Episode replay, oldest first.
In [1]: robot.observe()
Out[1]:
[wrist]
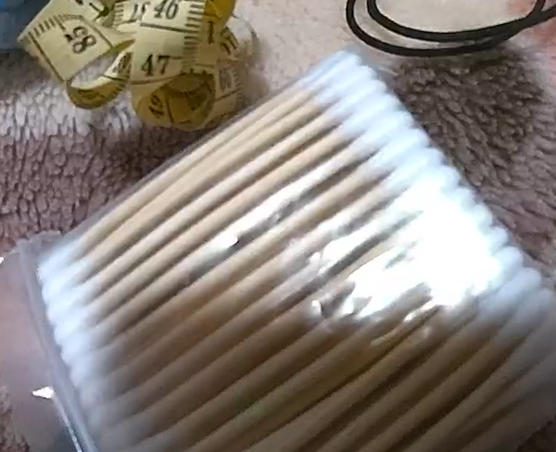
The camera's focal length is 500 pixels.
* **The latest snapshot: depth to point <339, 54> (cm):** 8.2
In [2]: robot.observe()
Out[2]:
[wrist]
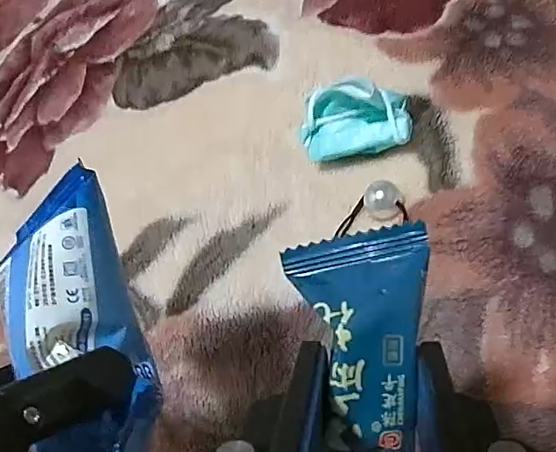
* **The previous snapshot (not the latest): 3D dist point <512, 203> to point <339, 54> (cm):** 4.1
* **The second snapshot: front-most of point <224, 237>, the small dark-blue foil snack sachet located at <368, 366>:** small dark-blue foil snack sachet located at <368, 366>
